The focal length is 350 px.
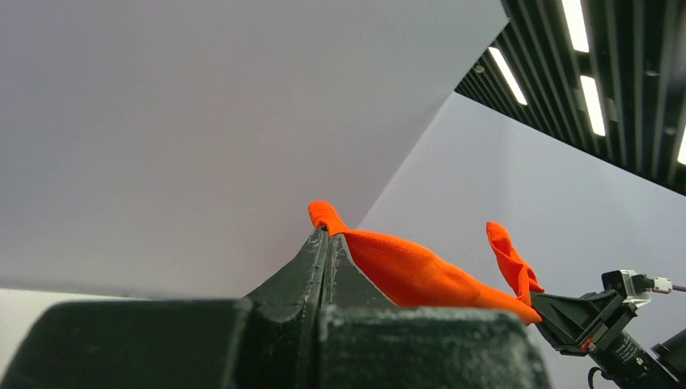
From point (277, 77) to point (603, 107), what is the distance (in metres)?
2.72

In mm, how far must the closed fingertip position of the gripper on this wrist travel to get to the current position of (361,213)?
882

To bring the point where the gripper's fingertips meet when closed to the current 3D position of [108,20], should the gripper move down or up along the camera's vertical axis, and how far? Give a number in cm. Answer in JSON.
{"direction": "up", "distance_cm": 28.5}

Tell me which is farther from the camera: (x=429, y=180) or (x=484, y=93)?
(x=484, y=93)

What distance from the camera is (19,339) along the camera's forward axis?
24.64 inches

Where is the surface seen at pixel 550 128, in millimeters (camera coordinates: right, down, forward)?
(1897, -638, 3143)

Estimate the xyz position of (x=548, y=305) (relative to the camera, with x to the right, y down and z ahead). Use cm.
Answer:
(28.2, 14.4, 47.2)

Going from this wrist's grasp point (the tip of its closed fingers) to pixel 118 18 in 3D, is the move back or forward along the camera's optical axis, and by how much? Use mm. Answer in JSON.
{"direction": "forward", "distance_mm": 372}

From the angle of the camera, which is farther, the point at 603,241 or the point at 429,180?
the point at 429,180

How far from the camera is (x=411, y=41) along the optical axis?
2.449ft

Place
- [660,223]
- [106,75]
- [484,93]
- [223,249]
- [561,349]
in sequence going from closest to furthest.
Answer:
[561,349] → [106,75] → [660,223] → [223,249] → [484,93]

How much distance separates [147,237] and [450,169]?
0.74 m

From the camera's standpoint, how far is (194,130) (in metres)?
0.68

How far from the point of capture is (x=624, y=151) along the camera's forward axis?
265.0 cm

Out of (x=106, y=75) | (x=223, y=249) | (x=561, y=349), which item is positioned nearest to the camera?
(x=561, y=349)

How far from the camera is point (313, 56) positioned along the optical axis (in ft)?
2.22

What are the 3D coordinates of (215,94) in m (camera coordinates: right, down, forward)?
(-0.234, -0.195, 0.650)

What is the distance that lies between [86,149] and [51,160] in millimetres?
57

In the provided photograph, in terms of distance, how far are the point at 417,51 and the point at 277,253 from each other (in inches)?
24.96

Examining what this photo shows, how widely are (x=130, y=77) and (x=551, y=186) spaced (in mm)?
870

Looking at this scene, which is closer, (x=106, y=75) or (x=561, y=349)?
(x=561, y=349)

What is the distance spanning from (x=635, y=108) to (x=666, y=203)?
213.4 cm

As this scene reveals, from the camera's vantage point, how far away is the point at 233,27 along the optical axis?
1.930ft

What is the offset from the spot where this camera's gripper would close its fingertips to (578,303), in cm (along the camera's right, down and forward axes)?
(33.0, 12.5, 32.3)

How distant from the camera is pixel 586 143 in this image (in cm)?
294.9

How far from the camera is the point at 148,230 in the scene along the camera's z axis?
2.565 feet

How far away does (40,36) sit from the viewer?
1.644 feet
